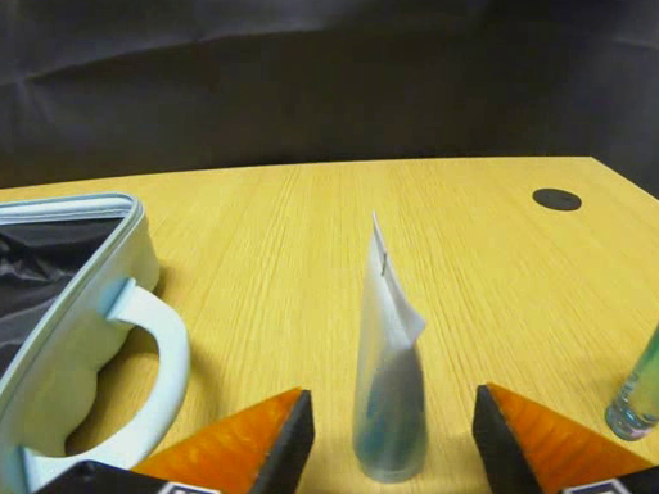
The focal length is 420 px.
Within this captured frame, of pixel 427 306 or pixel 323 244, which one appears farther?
pixel 323 244

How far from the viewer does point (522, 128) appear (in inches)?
18.11

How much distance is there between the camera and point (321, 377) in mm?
207

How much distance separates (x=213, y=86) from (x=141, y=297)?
33.8cm

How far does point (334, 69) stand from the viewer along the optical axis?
0.434m

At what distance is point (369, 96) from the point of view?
1.485 feet

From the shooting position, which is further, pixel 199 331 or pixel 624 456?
pixel 199 331

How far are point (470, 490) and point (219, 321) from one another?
182mm

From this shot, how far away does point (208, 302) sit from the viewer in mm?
270

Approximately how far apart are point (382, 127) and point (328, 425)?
399 millimetres

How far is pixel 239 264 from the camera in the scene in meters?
0.309

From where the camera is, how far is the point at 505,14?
0.379 m

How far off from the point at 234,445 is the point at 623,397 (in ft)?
0.553

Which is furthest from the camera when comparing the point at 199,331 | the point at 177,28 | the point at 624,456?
the point at 177,28

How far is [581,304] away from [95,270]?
297 millimetres

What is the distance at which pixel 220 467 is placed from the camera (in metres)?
0.091

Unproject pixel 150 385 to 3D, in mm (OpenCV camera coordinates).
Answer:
(-105, 90, 209)

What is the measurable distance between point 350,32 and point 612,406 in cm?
46.2

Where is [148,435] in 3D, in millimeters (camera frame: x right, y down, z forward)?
(-72, 81, 131)

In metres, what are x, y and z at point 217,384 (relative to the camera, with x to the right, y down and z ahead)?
(-0.063, 0.084, 0.207)

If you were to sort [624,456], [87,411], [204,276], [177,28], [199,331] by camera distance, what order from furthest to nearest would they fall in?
1. [177,28]
2. [204,276]
3. [199,331]
4. [87,411]
5. [624,456]

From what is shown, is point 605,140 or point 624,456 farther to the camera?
point 605,140

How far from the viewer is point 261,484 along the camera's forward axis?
0.084 metres
